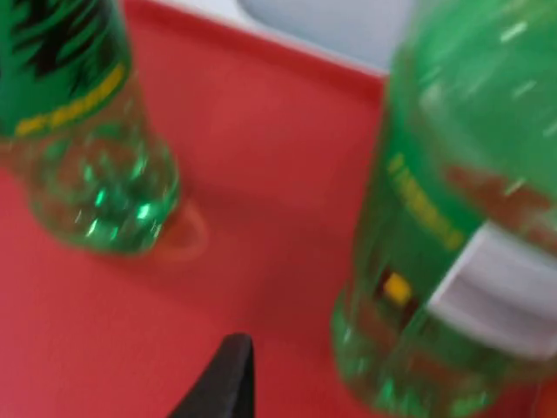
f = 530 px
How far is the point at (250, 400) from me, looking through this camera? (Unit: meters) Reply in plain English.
The depth of the point at (250, 400) is 0.102 m.

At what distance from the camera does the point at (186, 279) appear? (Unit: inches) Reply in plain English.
The point at (186, 279) lies at roughly 9.3 in from the camera.

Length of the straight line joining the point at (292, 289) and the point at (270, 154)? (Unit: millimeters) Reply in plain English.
The Euclidean distance from the point at (292, 289) to the point at (270, 154) measures 74 mm.

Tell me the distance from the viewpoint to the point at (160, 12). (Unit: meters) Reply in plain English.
From the lens, the point at (160, 12) is about 0.306 m away.

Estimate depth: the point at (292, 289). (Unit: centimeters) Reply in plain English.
Relative to the camera, the point at (292, 289) sits at a depth of 23.3 cm.

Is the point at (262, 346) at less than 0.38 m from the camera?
Yes.

